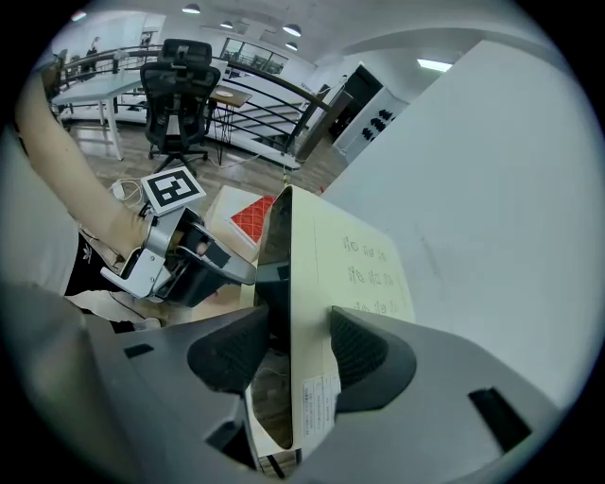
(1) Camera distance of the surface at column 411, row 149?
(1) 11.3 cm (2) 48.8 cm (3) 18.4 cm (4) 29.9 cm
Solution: 2
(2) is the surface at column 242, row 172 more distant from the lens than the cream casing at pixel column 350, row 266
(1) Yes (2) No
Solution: 1
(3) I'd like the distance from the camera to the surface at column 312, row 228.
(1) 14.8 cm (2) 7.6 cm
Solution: 1
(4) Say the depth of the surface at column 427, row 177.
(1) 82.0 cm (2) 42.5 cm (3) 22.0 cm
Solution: 2
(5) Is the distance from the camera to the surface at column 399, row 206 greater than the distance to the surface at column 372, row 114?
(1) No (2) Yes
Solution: 1
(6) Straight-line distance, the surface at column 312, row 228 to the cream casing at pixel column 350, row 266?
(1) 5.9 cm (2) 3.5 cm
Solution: 1
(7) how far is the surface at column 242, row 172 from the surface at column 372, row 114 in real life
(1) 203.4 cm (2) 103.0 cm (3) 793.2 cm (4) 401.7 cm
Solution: 4
